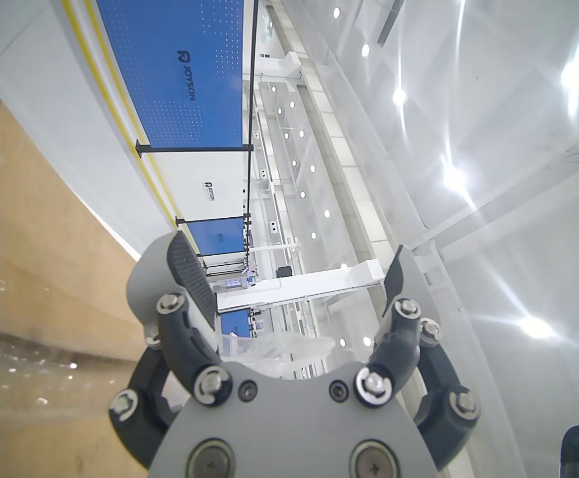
[request] Which lies at the greater depth: the ceiling near (453, 113) or the point at (251, 299)?
[reply] I think the point at (251, 299).
[request] please estimate depth for the point at (445, 298)
[reply] Around 4.53 m.
[request] Tell me the distance from the viewpoint to the point at (418, 18).
[reply] That's 3.85 m.
[request] What's the depth to the point at (251, 288)?
[reply] It's about 5.65 m away.
